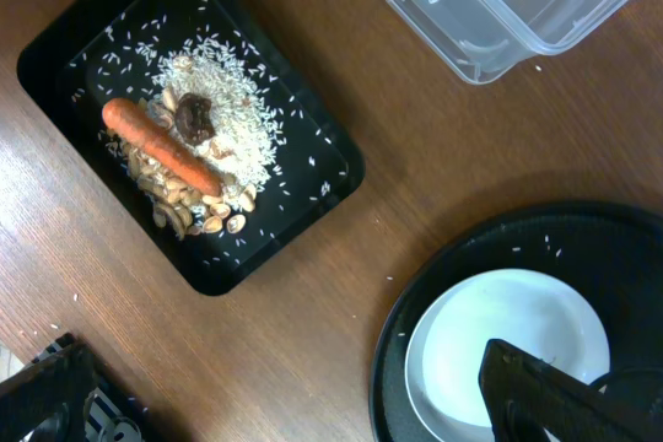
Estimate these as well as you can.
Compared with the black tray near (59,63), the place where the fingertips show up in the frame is lower.
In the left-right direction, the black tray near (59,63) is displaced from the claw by 21 centimetres to the left.
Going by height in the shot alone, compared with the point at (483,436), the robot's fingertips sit higher.
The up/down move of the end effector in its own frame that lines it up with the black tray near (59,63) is 4 centimetres up.
